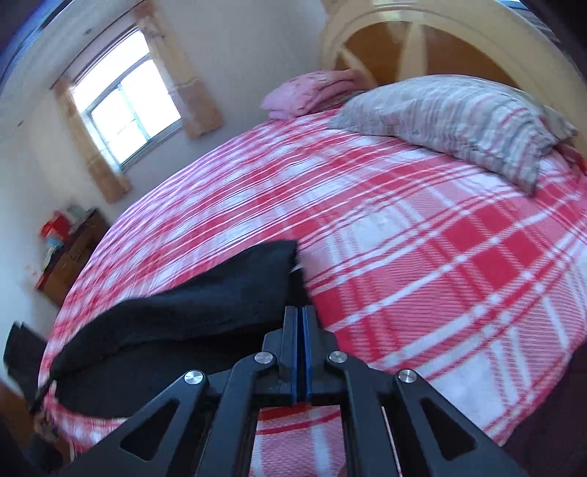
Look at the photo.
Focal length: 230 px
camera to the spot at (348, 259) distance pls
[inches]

7.5

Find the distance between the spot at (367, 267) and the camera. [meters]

0.172

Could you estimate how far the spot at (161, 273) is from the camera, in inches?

15.7

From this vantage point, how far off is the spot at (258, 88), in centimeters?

175.4

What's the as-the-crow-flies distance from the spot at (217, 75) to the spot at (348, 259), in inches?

92.3

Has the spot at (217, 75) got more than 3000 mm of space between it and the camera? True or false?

False

